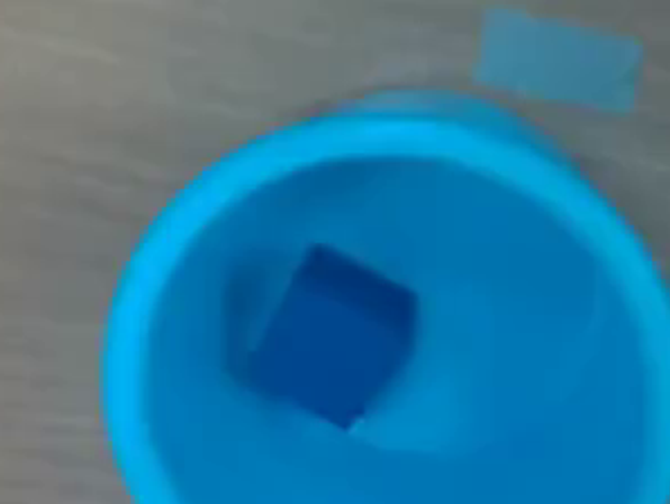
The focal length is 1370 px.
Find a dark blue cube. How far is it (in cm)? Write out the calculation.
Position in the image: (333, 343)
Edges: (302, 406), (373, 273)
Apparent size = √((373 − 302)² + (406 − 273)²) = 151 px
True size ≈ 3.2 cm
Depth = focal length × true size / apparent size = 1370 × 3.2 / 151 = 29.0 cm
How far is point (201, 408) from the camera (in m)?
0.267
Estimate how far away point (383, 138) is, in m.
0.222
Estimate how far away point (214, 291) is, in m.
0.280
